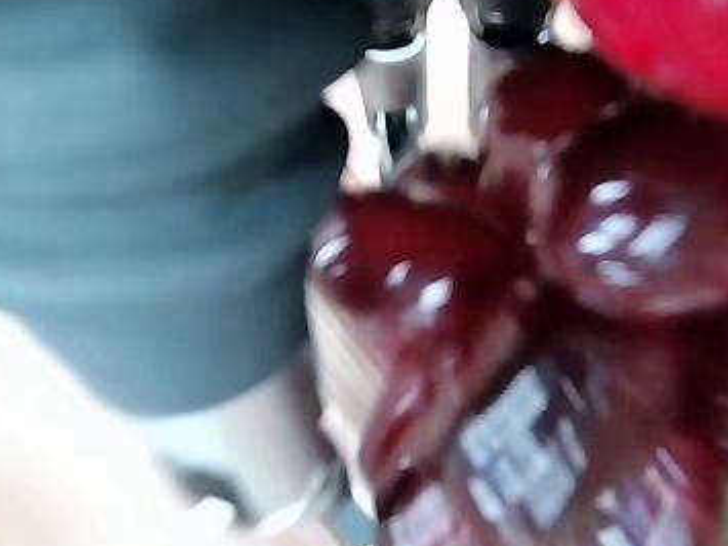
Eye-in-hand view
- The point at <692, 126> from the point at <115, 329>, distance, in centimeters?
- around 6.8 cm
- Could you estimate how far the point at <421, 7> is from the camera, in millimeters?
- around 115 mm
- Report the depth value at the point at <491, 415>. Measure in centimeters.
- around 9.1 cm
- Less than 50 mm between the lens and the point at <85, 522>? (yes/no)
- no
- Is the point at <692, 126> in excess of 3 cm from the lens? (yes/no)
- yes
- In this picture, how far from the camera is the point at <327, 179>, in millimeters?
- around 65 mm
